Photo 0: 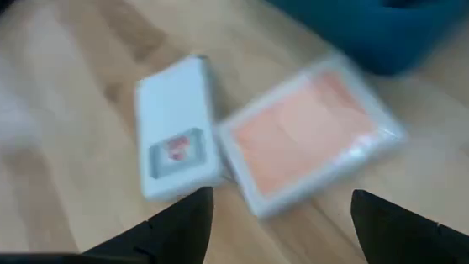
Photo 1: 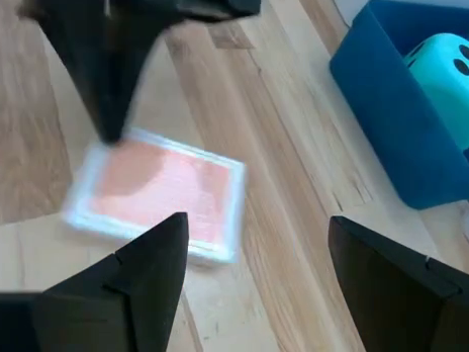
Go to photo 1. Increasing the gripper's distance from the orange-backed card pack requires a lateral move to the right.
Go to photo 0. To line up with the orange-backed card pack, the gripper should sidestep right.
